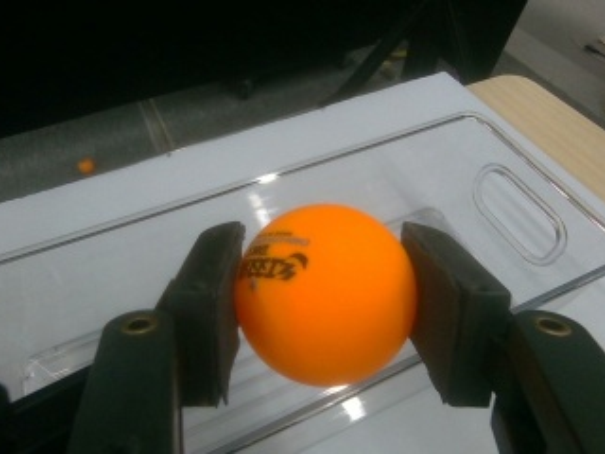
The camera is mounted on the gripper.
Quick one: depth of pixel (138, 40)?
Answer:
It's about 109.1 cm away.
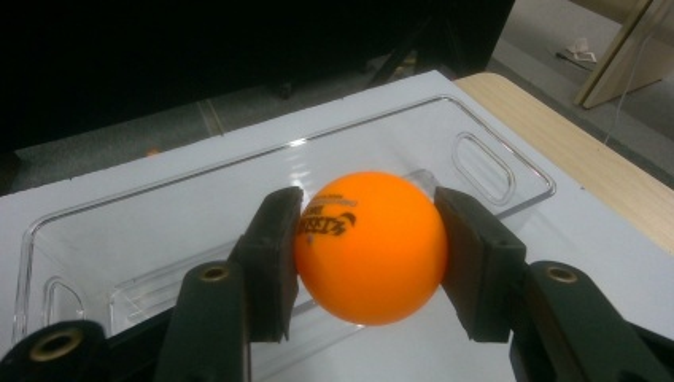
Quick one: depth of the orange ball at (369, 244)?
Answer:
It's about 6.7 cm away.
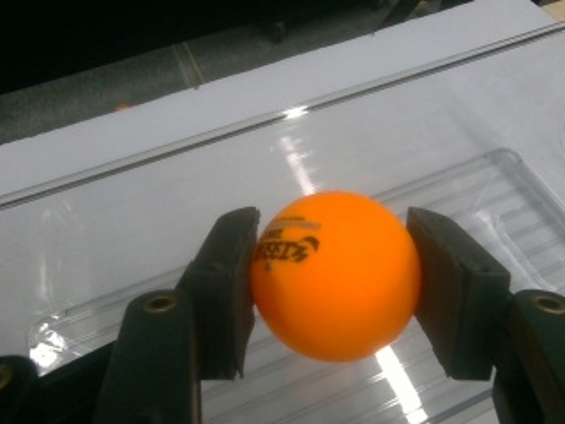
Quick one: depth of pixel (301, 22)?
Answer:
It's about 137.0 cm away.
